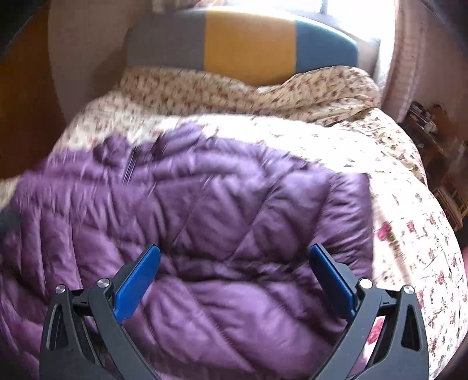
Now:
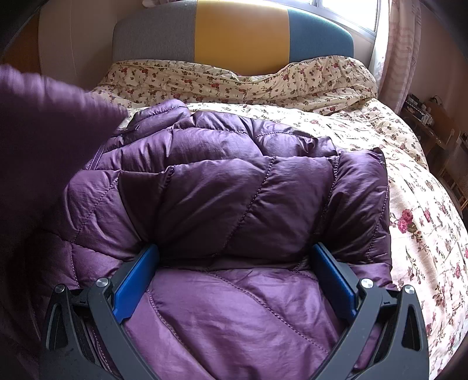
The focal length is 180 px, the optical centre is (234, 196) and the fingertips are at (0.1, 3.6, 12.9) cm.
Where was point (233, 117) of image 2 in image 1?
[242, 144]
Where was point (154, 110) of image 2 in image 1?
[177, 132]
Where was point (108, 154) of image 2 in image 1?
[141, 168]
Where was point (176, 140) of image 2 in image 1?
[198, 163]
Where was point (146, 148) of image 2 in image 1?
[174, 166]
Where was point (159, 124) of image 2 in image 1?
[182, 145]
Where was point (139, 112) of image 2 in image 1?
[163, 134]
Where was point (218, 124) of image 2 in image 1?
[230, 150]
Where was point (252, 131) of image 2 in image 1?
[257, 158]
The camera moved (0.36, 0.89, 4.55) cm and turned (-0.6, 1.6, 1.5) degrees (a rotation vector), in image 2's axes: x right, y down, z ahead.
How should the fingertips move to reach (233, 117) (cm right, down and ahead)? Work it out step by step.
Same point in image 1: (242, 144)
Lens distortion: too large to triangulate
Estimated depth ≈ 17.0 cm
Right of the camera ≈ -0.1 cm
Down from the camera ≈ -8.1 cm
From the fingertips = (right, down, depth) − fingertips = (-0.1, -8.1, 17.0) − (0.1, 3.6, 12.9) = (-0.2, -11.7, 4.1) cm
Between the fingers? no
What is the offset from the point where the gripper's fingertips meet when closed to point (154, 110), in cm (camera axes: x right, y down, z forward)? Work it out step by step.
Same point in image 1: (177, 132)
Lens distortion: too large to triangulate
Estimated depth ≈ 17.4 cm
Right of the camera ≈ -9.1 cm
Down from the camera ≈ -10.0 cm
From the fingertips = (right, down, depth) − fingertips = (-9.1, -10.0, 17.4) − (0.1, 3.6, 12.9) = (-9.2, -13.6, 4.5) cm
Between the fingers? no
